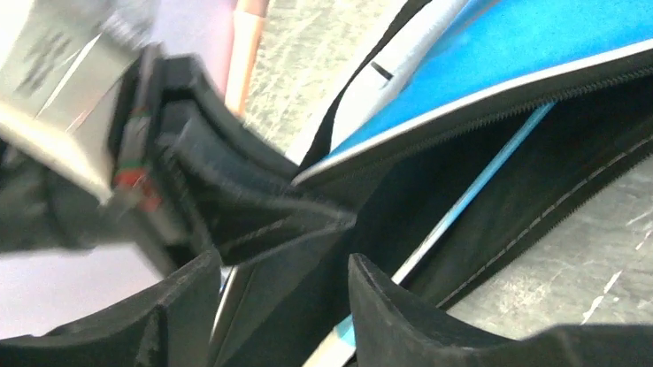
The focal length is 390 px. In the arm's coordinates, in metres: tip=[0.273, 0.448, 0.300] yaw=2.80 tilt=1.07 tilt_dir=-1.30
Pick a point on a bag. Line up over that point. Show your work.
Bag: at (571, 53)
Going straight down, the gripper lands at: (505, 219)
Error right in the image ≈ 0.076 m
Error up in the image ≈ 0.077 m
Image right, in the arm's axes = (cos(yaw), sin(yaw)) = (cos(2.80), sin(2.80)) = (-0.942, 0.335)
Image up, in the arm's axes = (-sin(yaw), cos(yaw)) = (-0.335, -0.942)
Move = error right · image right + error up · image up = 0.076 · (-0.942, 0.335) + 0.077 · (-0.335, -0.942) = (-0.097, -0.047) m
Goal = tip + move = (0.273, 0.448) + (-0.097, -0.047) = (0.176, 0.401) m
Distance to move = √((-0.097)² + (-0.047)²) = 0.108 m
Lined up to begin with (within 0.02 m)? 0.108 ≥ 0.02, so no
